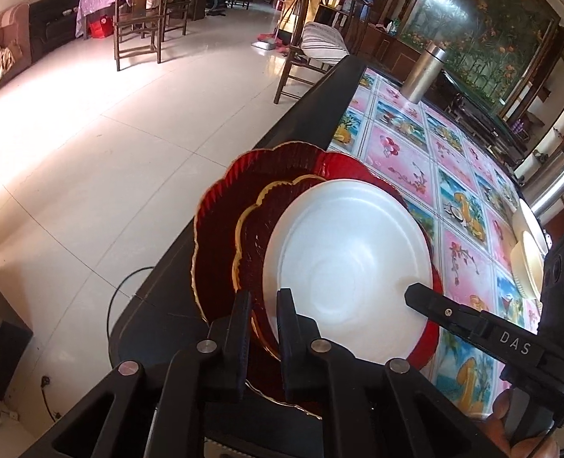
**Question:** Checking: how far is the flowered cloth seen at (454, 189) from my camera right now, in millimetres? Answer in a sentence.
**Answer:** Relative to the camera, the flowered cloth seen at (454, 189) sits at a depth of 378 mm.

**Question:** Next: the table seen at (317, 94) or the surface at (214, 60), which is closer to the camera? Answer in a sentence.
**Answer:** Comparing the table seen at (317, 94) and the surface at (214, 60), the smaller distance from the camera belongs to the table seen at (317, 94).

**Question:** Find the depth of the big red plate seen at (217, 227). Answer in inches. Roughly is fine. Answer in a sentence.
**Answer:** The big red plate seen at (217, 227) appears at a camera distance of 6 in.

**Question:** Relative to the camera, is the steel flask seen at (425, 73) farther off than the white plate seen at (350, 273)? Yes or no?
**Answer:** yes

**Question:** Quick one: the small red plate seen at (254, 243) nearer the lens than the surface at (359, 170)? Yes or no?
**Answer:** yes

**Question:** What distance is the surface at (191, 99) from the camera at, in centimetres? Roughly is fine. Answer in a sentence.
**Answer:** The distance from the camera to the surface at (191, 99) is 152 cm.

